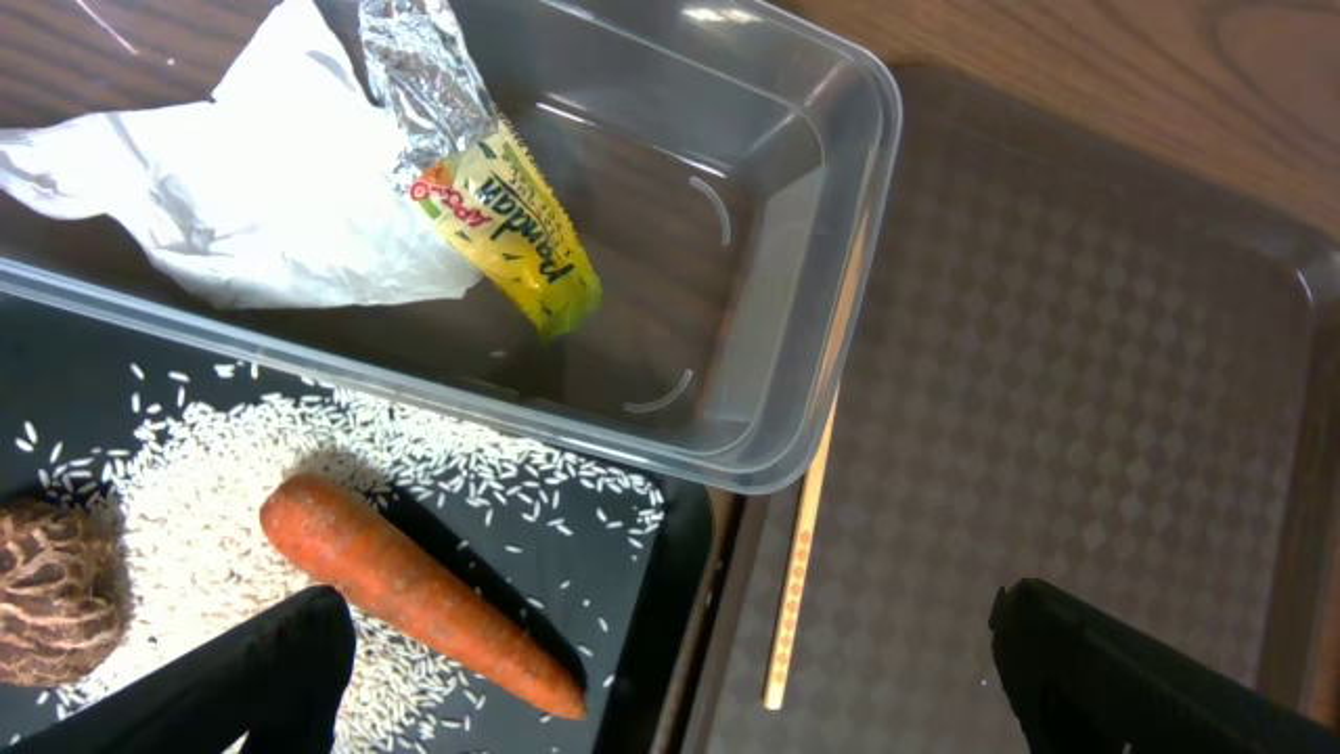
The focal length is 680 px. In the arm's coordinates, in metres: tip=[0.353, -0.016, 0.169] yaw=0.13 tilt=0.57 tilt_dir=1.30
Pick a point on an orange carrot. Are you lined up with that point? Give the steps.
Orange carrot: at (342, 543)
Where the gripper would land: (563, 491)
Error right in the picture ~ -0.073 m
Error up in the picture ~ -0.014 m
Picture right, in the arm's axes = (cos(yaw), sin(yaw)) = (cos(0.13), sin(0.13)) = (0.992, 0.130)
Picture up, in the arm's axes = (-sin(yaw), cos(yaw)) = (-0.130, 0.992)
Move = error right * picture right + error up * picture up = -0.073 * (0.992, 0.130) + (-0.014) * (-0.130, 0.992) = (-0.071, -0.023) m
Target = tip + move = (0.353, -0.016) + (-0.071, -0.023) = (0.282, -0.039) m
Length of the move = sqrt((-0.071)**2 + (-0.023)**2) = 0.075 m
Lined up (within 0.02 m)? 0.075 >= 0.02, so no
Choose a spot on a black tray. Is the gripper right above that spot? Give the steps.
Black tray: at (68, 355)
Where the gripper would land: (563, 491)
Error right in the picture ~ -0.168 m
Error up in the picture ~ 0.048 m
Picture right, in the arm's axes = (cos(yaw), sin(yaw)) = (cos(0.13), sin(0.13)) = (0.992, 0.130)
Picture up, in the arm's axes = (-sin(yaw), cos(yaw)) = (-0.130, 0.992)
Move = error right * picture right + error up * picture up = -0.168 * (0.992, 0.130) + 0.048 * (-0.130, 0.992) = (-0.173, 0.026) m
Target = tip + move = (0.353, -0.016) + (-0.173, 0.026) = (0.180, 0.010) m
Length of the move = sqrt((-0.173)**2 + 0.026**2) = 0.175 m
Lined up (within 0.02 m)? 0.175 >= 0.02, so no
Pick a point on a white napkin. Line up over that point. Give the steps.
White napkin: at (239, 179)
Where the gripper would land: (563, 491)
Error right in the picture ~ -0.114 m
Error up in the picture ~ 0.109 m
Picture right, in the arm's axes = (cos(yaw), sin(yaw)) = (cos(0.13), sin(0.13)) = (0.992, 0.130)
Picture up, in the arm's axes = (-sin(yaw), cos(yaw)) = (-0.130, 0.992)
Move = error right * picture right + error up * picture up = -0.114 * (0.992, 0.130) + 0.109 * (-0.130, 0.992) = (-0.127, 0.093) m
Target = tip + move = (0.353, -0.016) + (-0.127, 0.093) = (0.226, 0.077) m
Length of the move = sqrt((-0.127)**2 + 0.093**2) = 0.157 m
Lined up before moving (within 0.02 m)? 0.157 >= 0.02, so no
